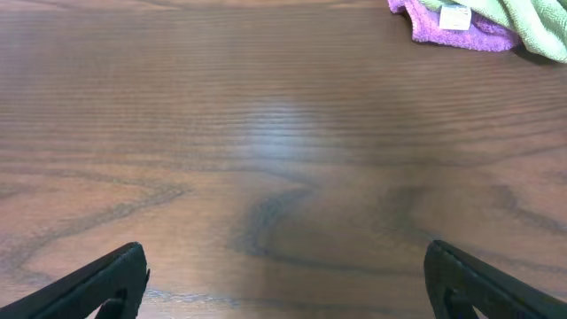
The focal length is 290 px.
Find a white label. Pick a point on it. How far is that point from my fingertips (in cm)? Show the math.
Where the fingertips would meet: pixel (280, 263), depth ≈ 9.5 cm
White label: pixel (455, 12), depth ≈ 22.5 cm
Ahead = object depth - fingertip depth = 22.5 - 9.5 = 13.0 cm
Right of the fingertips ≈ 13.8 cm
Down from the fingertips ≈ -15.0 cm
Distance = √(ahead² + right² + down²) = √(13.0² + 13.8² + (-15.0)²) = 24.2 cm
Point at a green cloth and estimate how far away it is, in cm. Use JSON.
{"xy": [532, 17], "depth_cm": 21.1}
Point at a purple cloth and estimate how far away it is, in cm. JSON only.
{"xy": [487, 36], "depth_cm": 23.7}
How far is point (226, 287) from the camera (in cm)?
16.6
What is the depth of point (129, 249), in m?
0.087
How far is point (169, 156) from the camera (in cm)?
20.2
